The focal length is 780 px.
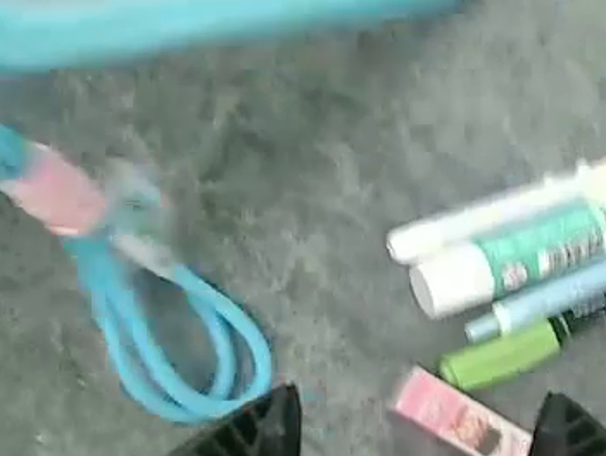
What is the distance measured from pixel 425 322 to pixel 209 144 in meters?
0.095

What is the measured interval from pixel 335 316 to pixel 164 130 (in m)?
0.084

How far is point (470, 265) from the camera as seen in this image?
0.254m

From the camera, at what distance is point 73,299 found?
25.3cm

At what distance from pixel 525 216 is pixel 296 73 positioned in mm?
94

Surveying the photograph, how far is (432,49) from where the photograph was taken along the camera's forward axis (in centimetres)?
28.3

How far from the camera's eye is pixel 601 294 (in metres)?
0.267

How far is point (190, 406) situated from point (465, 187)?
0.120 meters

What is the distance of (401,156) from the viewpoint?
27.4 cm

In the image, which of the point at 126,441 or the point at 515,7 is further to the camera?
the point at 515,7

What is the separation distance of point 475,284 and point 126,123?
126 mm

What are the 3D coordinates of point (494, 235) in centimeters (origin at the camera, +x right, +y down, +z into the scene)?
(6.5, 0.2, 26.2)

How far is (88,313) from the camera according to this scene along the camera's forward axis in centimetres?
25.3

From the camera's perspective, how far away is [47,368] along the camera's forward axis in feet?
0.815

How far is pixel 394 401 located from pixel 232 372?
55 millimetres

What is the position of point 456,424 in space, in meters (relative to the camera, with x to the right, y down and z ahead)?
(0.050, 0.064, 0.246)

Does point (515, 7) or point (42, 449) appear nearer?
point (42, 449)

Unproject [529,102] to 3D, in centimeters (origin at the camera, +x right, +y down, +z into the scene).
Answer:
(8.3, -4.6, 28.5)

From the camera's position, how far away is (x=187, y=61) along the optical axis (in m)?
0.272

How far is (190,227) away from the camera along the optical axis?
261mm
